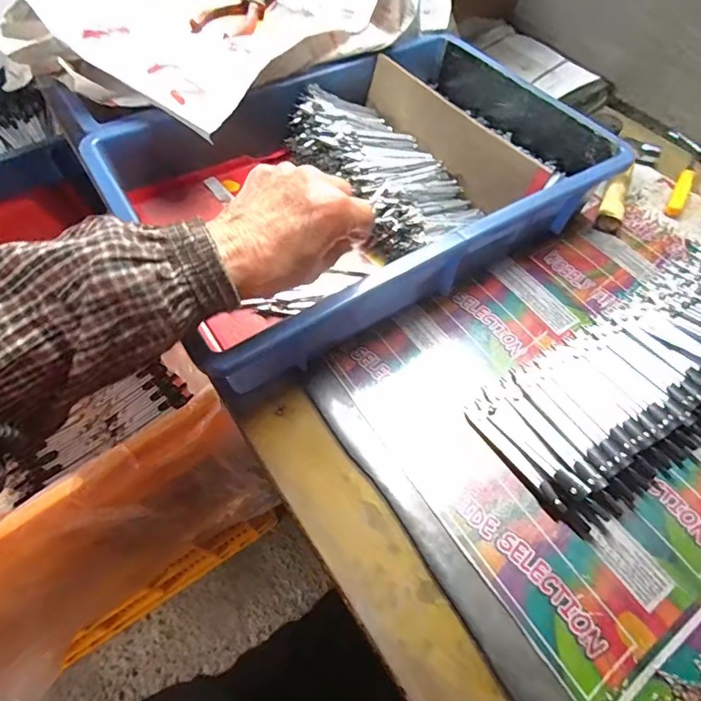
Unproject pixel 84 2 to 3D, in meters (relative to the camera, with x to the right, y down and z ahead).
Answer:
(-0.249, -0.326, 0.408)

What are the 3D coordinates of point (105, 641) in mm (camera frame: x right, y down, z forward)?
(-440, 522, 783)

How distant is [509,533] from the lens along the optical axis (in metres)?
0.300

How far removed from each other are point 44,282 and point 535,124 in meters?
0.481

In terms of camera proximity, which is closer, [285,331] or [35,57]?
[285,331]

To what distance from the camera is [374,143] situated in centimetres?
44.3

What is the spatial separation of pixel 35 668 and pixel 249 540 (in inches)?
16.17

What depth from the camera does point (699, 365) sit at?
1.164ft

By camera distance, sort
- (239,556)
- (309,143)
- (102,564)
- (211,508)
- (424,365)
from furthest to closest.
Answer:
1. (239,556)
2. (211,508)
3. (102,564)
4. (309,143)
5. (424,365)

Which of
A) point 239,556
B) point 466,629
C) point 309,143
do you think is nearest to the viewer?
point 466,629

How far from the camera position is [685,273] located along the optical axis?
0.422 metres

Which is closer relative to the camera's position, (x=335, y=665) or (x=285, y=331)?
(x=285, y=331)

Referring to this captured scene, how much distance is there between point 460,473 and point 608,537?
0.106m

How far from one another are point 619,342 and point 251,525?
0.746 metres

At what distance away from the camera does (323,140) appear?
44.4 cm

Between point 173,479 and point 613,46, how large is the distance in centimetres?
78.2

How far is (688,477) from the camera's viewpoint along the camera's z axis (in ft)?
1.064

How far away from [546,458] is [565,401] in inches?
2.08

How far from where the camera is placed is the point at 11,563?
18.08 inches

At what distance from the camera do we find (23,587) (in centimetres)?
47.4

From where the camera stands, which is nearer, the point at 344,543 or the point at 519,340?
the point at 344,543

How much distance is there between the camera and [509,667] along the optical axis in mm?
259

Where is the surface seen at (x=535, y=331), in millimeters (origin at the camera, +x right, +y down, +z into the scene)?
(166, -17, 390)
